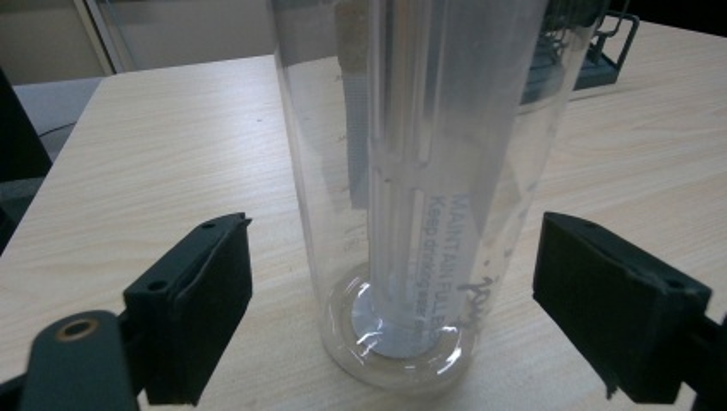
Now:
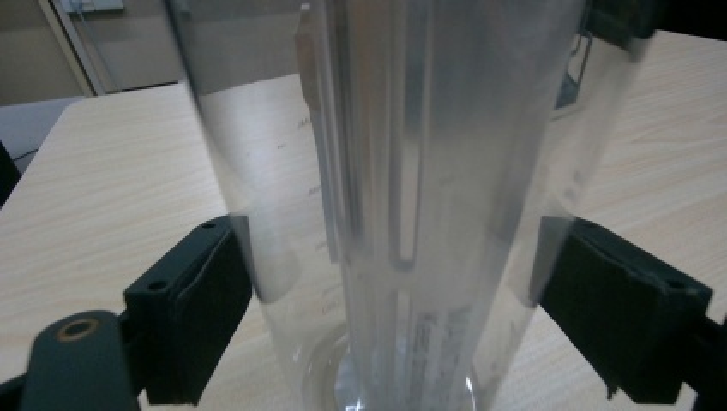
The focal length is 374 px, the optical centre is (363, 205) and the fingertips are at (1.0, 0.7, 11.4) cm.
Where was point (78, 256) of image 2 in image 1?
[123, 206]
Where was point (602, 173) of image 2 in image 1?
[602, 155]
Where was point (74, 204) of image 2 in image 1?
[116, 164]
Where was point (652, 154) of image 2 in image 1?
[652, 140]
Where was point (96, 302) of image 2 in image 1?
[142, 243]
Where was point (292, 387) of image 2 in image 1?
[316, 313]
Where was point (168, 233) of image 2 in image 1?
[203, 190]
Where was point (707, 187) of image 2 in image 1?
[700, 170]
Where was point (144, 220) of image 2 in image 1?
[181, 178]
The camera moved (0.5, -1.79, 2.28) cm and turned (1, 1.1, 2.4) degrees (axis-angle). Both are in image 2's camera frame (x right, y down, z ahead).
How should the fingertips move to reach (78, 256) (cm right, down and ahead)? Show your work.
Match in image 1: (123, 206)
Lens distortion: small
Without the rotation = (123, 206) rotated by (-1, -1.1, -2.4) degrees = (113, 223)
Disparity in x = 113 - 78 = 35 px
Pixels from centre = 113 - 363 = -250 px
Depth = (focal length × move right - pixels from centre × move ahead) / disparity = (374 × 0.5 - (-250) × 2.28) / 35 = (187 - (-570)) / 35 = 757 / 35 = 21.6 cm
Right of the camera ≈ -16.7 cm
Down from the camera ≈ 2.9 cm
Offset = (right, down, depth) - fingertips = (-16.7, 2.9, 21.6) - (1.0, 0.7, 11.4) = (-17.7, 2.2, 10.2) cm
Between the fingers? no
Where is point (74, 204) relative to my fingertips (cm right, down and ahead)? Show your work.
Match in image 1: (116, 164)
Lens distortion: small
Without the rotation = (116, 164) rotated by (-1, -1.1, -2.4) degrees = (105, 181)
Disparity in x = 105 - 74 = 31 px
Pixels from centre = 105 - 363 = -258 px
Depth = (focal length × move right - pixels from centre × move ahead) / disparity = (374 × 0.5 - (-258) × 2.28) / 31 = (187 - (-588.24)) / 31 = 775.24 / 31 = 25.0 cm
Right of the camera ≈ -19.6 cm
Down from the camera ≈ -0.1 cm
Offset = (right, down, depth) - fingertips = (-19.6, -0.1, 25.0) - (1.0, 0.7, 11.4) = (-20.6, -0.8, 13.6) cm
Between the fingers? no
